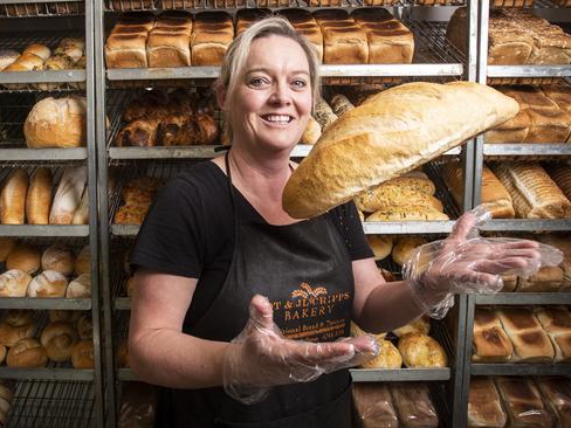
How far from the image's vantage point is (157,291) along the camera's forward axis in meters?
1.35

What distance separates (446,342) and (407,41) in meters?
1.41

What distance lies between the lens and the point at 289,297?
1.49 m

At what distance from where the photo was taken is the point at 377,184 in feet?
4.32

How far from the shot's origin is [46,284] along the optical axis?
2.47m

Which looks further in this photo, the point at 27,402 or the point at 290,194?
the point at 27,402

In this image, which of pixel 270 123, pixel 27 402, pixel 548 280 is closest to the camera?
pixel 270 123

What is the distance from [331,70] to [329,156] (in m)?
0.99

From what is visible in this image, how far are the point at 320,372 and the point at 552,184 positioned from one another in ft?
6.25

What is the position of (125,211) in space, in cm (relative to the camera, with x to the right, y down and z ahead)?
(-71, -1, 239)

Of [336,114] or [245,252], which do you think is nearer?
[245,252]

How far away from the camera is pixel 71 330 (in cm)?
259

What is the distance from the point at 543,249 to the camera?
50.0 inches

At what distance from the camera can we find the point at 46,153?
231 centimetres

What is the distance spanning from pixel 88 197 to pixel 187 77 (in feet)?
2.21

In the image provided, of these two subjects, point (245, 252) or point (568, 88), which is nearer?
point (245, 252)

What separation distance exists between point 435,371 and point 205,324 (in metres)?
1.38

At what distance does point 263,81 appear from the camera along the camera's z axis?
56.3 inches

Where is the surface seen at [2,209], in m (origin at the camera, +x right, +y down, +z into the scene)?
(-1.28, -0.02, 2.44)

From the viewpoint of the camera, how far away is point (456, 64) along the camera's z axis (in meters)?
2.22

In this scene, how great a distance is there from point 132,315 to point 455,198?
1.64m

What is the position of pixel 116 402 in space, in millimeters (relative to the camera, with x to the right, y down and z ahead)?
(-778, 870, 2471)

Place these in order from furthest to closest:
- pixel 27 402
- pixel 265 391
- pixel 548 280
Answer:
pixel 27 402
pixel 548 280
pixel 265 391
